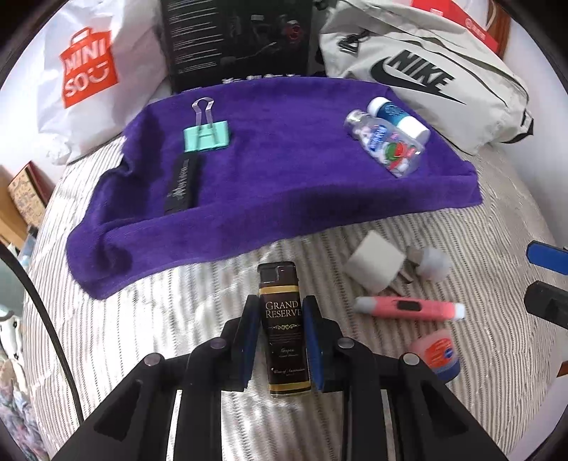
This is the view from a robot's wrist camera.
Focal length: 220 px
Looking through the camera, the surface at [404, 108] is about 21 cm away.
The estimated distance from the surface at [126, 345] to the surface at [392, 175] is 26 cm.
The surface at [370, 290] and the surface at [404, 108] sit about 25 cm from each other.
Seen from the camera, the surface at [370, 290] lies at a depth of 13 cm.
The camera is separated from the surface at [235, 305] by 13 cm.
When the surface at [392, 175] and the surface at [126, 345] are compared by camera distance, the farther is the surface at [392, 175].
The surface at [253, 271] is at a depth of 14 cm.
